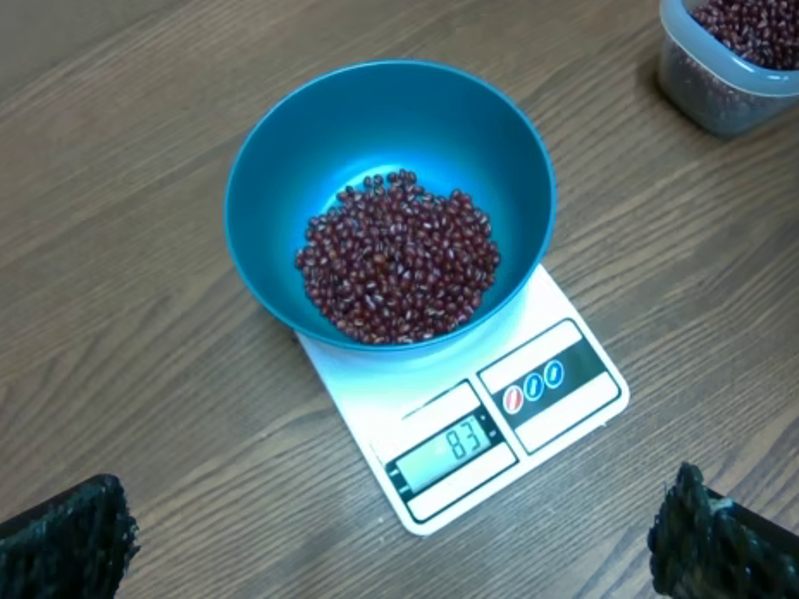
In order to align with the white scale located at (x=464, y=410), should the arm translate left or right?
right
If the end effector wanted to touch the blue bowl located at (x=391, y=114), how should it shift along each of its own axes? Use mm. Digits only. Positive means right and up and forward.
(-7, 31, 277)
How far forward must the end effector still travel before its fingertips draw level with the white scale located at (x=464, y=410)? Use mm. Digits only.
195
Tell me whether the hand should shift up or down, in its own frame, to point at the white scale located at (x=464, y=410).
down
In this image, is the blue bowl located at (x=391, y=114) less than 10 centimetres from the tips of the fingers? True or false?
False.
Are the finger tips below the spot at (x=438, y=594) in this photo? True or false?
False.
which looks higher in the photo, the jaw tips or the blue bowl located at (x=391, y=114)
The blue bowl located at (x=391, y=114).
